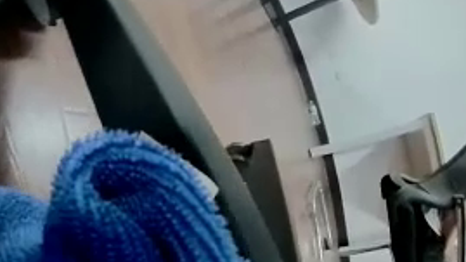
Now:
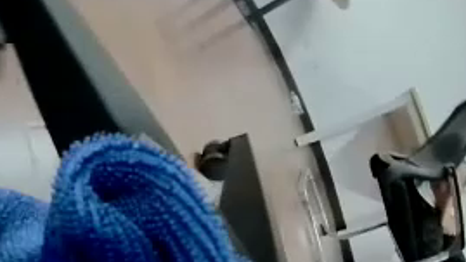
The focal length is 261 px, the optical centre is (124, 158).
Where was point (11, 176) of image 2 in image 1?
[48, 158]
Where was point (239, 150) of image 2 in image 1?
[262, 154]
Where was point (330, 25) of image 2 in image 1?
[355, 38]
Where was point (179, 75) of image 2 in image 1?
[206, 73]
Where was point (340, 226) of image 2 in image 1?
[342, 242]
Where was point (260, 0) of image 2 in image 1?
[288, 5]
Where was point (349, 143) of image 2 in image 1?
[362, 160]
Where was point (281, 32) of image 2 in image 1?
[306, 39]
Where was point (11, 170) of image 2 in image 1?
[48, 153]
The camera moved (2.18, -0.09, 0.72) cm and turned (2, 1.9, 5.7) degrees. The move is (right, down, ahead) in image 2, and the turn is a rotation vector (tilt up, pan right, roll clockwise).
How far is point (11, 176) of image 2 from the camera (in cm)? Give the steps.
In image 1: (48, 158)
Lens distortion: too large to triangulate
Depth ≈ 21.4 cm
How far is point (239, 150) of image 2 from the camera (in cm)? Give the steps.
In image 1: (262, 154)
Lens distortion: too large to triangulate
Depth ≈ 34.1 cm
